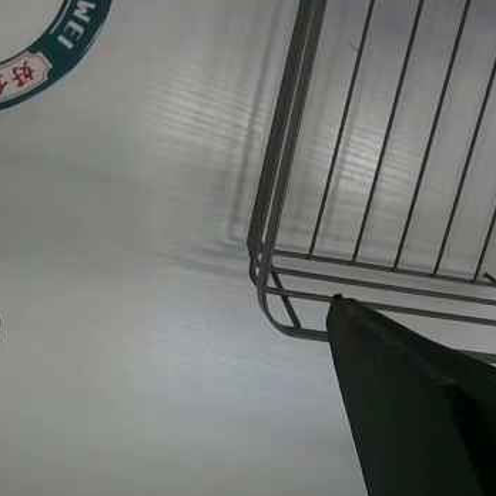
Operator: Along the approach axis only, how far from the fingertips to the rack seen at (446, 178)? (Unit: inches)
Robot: 7.5
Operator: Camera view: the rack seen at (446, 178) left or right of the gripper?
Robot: right
